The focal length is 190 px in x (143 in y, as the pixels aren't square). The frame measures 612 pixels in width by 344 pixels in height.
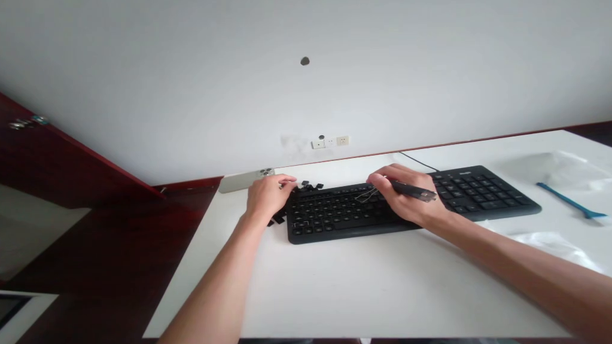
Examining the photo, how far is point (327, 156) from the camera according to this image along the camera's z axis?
1508 millimetres

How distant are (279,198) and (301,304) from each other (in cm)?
21.3

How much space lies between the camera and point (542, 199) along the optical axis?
32.0 centimetres

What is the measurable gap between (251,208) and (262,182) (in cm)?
6.8

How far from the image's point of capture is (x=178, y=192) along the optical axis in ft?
5.985

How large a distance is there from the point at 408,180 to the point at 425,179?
1.19 inches

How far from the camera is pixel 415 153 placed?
49.6 centimetres

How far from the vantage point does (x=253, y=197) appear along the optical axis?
0.341 metres

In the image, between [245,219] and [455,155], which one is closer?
[245,219]

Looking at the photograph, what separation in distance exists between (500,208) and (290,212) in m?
0.367

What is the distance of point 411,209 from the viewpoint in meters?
0.265

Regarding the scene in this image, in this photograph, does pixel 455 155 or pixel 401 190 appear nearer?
pixel 401 190

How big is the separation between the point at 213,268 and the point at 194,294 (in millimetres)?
44

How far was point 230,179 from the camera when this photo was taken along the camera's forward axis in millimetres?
526

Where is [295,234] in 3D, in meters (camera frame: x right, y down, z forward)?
(-0.020, 0.155, 0.338)

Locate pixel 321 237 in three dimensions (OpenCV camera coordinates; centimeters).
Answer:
(2.8, 15.6, 32.4)

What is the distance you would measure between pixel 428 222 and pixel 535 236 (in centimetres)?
16.8

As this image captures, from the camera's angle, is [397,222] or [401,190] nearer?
[401,190]

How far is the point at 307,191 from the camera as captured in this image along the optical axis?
1.436 ft

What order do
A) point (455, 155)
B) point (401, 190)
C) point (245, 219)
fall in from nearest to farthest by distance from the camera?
1. point (401, 190)
2. point (245, 219)
3. point (455, 155)

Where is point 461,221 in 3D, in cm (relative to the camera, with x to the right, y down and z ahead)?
(21.7, 9.1, 25.6)

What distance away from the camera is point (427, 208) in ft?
0.864

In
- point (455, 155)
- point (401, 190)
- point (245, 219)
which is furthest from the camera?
point (455, 155)
